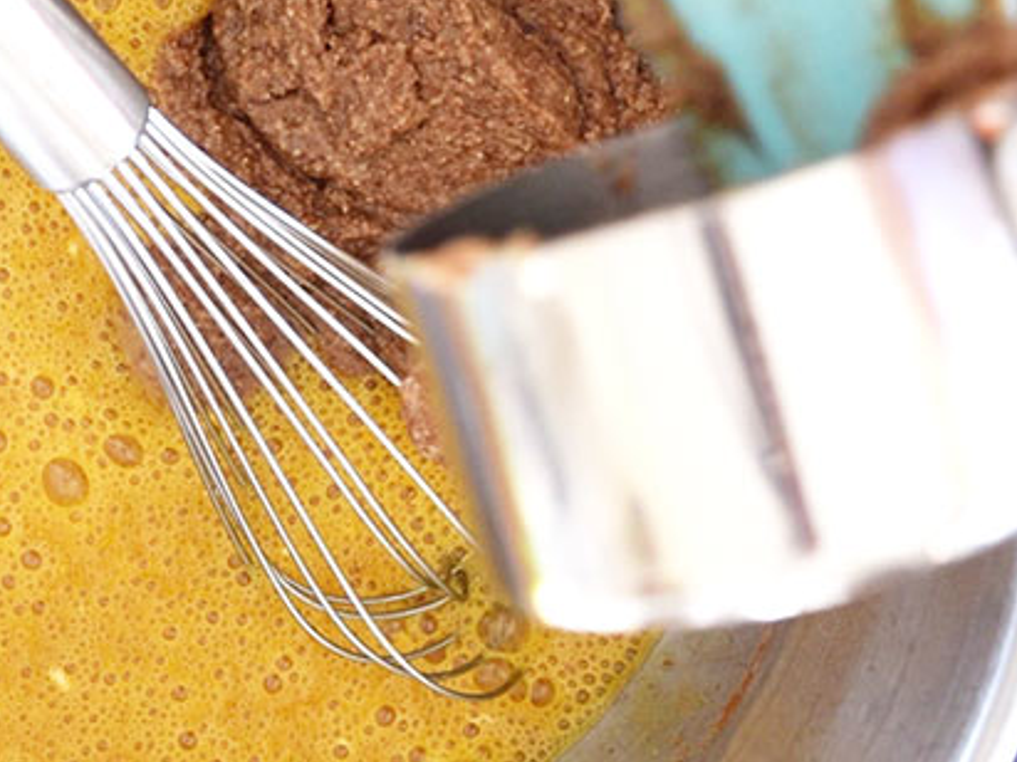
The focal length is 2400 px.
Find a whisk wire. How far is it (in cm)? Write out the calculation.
Pixel: (211, 305)
Endpoints: (142, 132), (439, 691)
Size in the image = √((439 - 142)² + (691 - 132)²) = 633 px
Actual size ≈ 11.5 cm
Depth = focal length · actual size / size in the image = 2400 · 11.5 / 633 = 43.6 cm
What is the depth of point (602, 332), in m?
0.29
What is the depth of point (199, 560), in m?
0.46
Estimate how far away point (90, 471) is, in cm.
46.2
